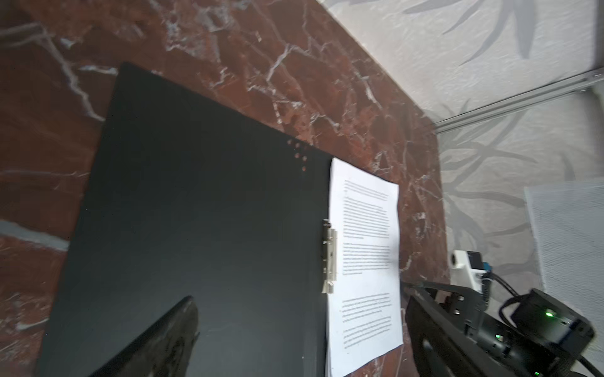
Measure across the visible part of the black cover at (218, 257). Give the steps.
Physical size ≈ 26.4 cm
Opposite edges: (79, 218), (321, 286)
Apparent size = √((321 - 79)² + (286 - 218)²) = 251 px
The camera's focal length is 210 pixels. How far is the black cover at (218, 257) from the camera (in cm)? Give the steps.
Distance = focal length · physical size / apparent size = 210 · 26.4 / 251 = 22.1 cm
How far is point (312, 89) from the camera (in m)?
0.354
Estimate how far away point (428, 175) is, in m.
0.655
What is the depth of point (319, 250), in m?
0.310
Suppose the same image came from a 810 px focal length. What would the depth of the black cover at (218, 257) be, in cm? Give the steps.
Distance = focal length · physical size / apparent size = 810 · 26.4 / 251 = 85.2 cm
